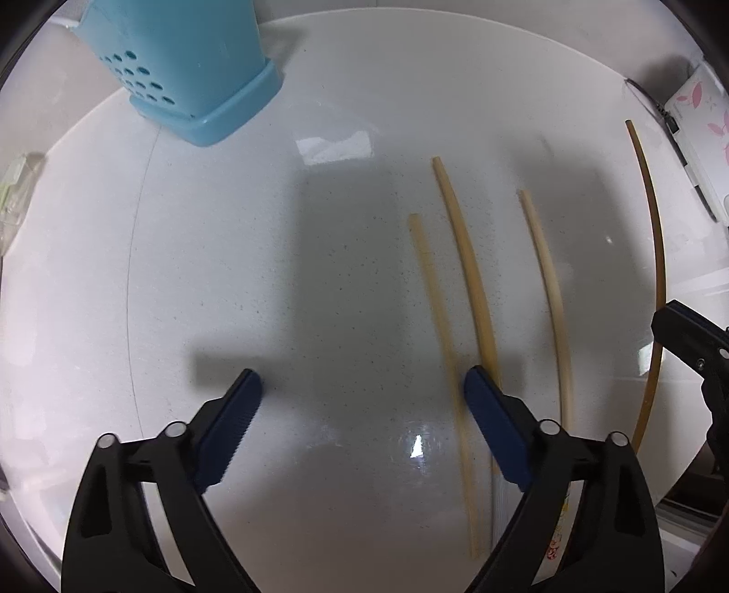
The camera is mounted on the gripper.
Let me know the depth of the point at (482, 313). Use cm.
12.3 centimeters
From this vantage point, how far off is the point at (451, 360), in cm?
12.0 centimeters
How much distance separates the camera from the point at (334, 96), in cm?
14.6 centimeters
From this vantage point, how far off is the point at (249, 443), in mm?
115 millimeters
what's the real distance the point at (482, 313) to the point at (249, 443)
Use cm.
12.7 centimeters
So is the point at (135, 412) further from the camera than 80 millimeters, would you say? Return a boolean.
true
